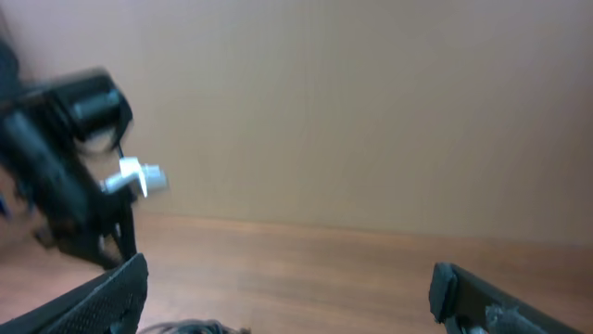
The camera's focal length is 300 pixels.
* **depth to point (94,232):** 296 mm.
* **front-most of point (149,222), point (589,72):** Point (589,72).
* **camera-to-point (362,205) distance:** 656 mm.
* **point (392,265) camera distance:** 561 mm.
